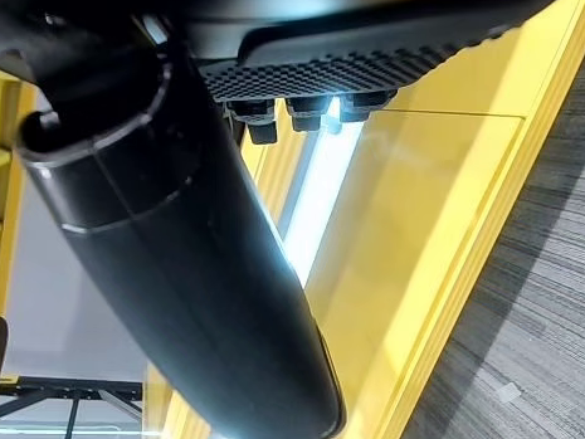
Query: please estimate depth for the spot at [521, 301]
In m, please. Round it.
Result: 0.77m
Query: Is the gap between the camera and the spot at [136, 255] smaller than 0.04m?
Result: no
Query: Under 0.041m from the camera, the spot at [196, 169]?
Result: no
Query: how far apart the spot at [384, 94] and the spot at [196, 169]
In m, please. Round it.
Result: 0.07m
